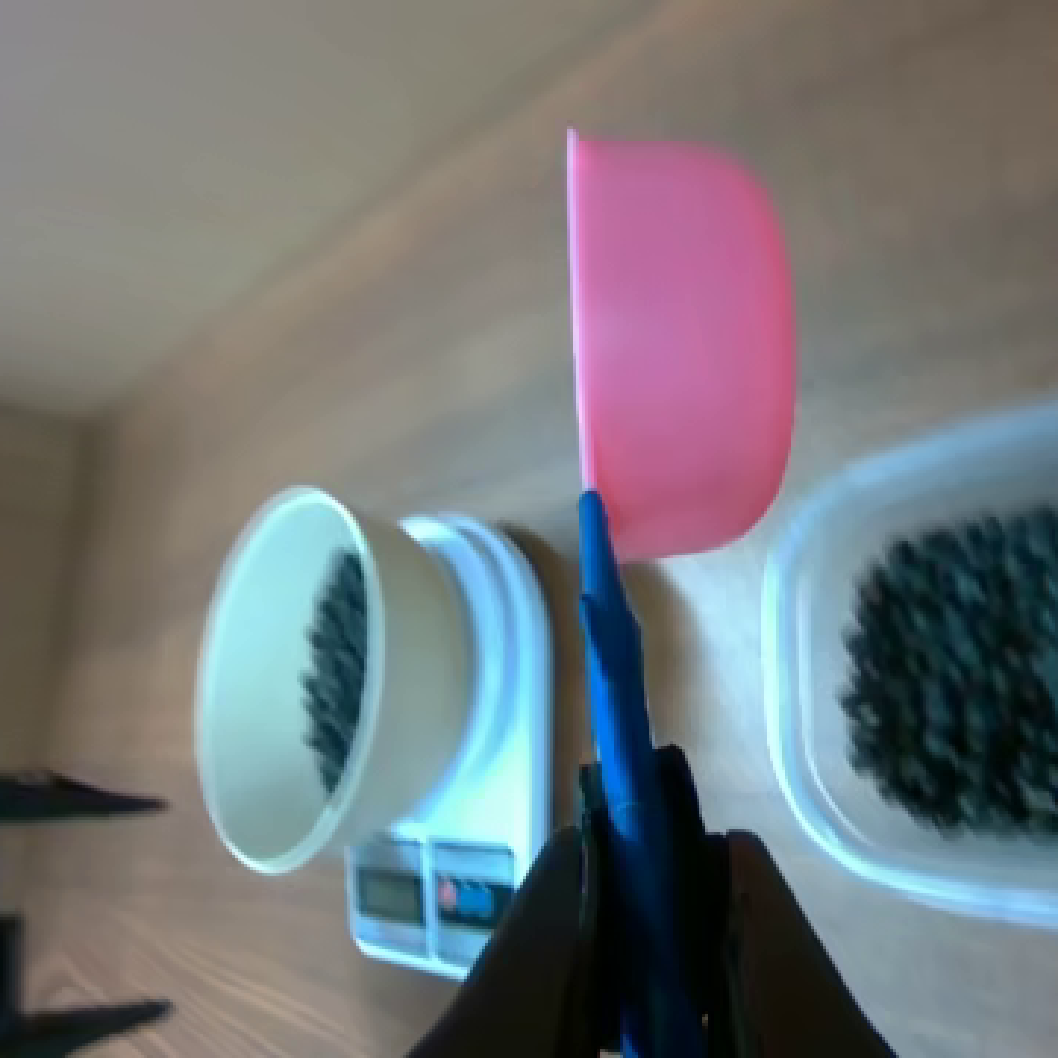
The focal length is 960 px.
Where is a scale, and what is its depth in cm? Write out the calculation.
Position in the image: (433, 877)
Edge pixels: (426, 970), (497, 532)
Size in pixels = √((497 − 426)² + (970 − 532)²) = 444 px
Actual size ≈ 21.4 cm
Distance = focal length × actual size ÷ size in pixels = 960 × 21.4 ÷ 444 = 46.3 cm
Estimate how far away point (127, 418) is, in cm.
96.6
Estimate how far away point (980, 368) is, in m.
0.325
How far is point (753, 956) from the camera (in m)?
0.067
